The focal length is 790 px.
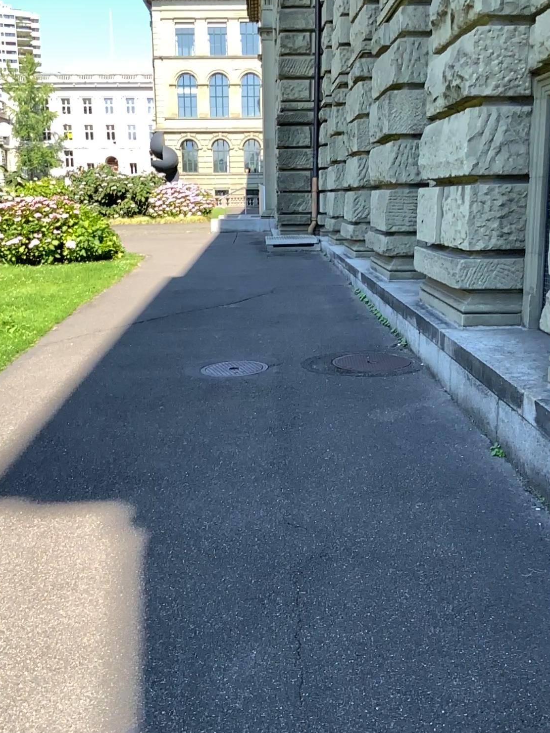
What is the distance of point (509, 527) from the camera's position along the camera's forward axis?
334 cm

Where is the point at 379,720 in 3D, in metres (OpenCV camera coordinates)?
(0.29, 0.98, 2.21)

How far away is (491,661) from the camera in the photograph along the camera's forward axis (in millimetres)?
2449

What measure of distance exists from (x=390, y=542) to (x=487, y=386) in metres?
1.78

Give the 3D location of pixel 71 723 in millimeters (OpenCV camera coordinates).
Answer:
(-574, 1009, 2258)

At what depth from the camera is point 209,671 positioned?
97.6 inches

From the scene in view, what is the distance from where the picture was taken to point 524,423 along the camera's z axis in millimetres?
3922

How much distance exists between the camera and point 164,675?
2.47 meters

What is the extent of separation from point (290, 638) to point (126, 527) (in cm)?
115

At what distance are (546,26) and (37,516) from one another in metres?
3.95

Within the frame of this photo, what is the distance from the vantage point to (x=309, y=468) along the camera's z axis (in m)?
4.13

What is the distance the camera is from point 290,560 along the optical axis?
10.4 ft

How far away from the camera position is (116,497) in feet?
12.6

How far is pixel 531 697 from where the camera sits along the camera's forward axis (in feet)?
7.45

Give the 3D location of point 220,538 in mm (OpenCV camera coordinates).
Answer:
(-234, 733, 3390)
